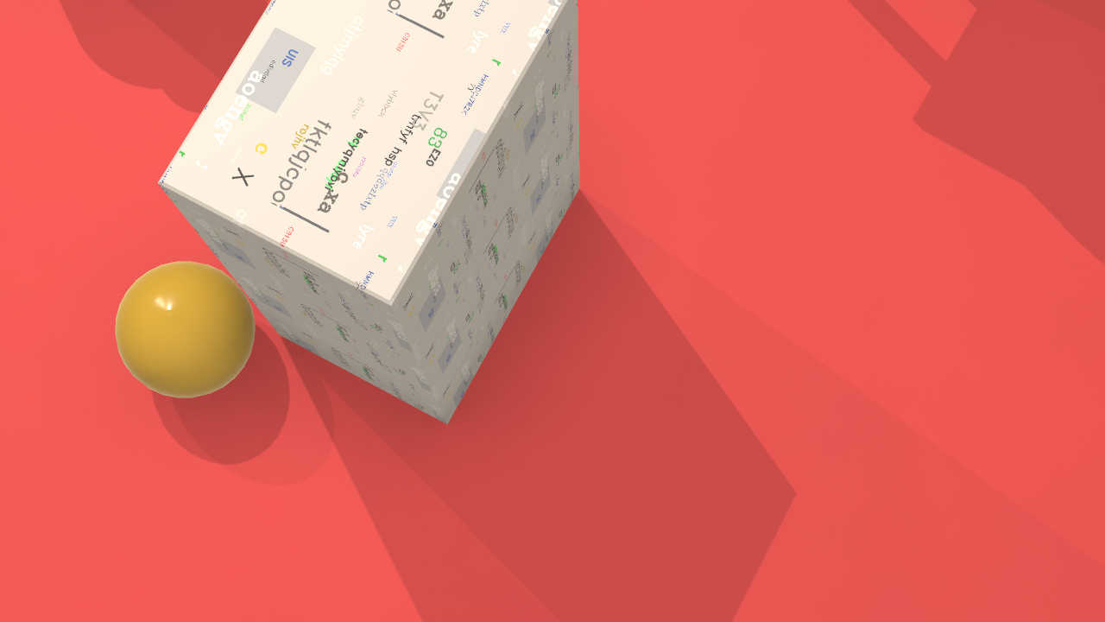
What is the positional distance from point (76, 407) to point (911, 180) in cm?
28.3

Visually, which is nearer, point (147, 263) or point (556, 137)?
point (556, 137)

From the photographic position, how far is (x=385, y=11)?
0.390 meters

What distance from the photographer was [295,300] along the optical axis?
1.450 feet

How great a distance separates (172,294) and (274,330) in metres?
0.048

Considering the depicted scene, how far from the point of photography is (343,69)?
0.386 m

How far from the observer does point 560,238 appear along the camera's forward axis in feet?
1.770

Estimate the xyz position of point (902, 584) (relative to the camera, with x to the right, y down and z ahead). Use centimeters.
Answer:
(10.9, 8.5, 51.0)

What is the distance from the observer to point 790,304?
0.533 metres

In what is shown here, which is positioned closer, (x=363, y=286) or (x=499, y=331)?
(x=363, y=286)

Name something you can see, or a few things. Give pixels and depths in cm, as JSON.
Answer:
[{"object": "ball", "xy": [185, 329], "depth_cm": 49.1}]

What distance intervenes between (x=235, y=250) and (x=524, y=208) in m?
0.090

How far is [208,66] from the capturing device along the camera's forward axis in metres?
0.557

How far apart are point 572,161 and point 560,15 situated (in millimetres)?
117

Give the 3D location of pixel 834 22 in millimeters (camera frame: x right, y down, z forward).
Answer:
(96, -98, 556)

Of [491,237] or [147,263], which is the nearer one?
[491,237]

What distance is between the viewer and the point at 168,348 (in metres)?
0.492

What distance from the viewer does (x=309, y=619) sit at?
0.511 m
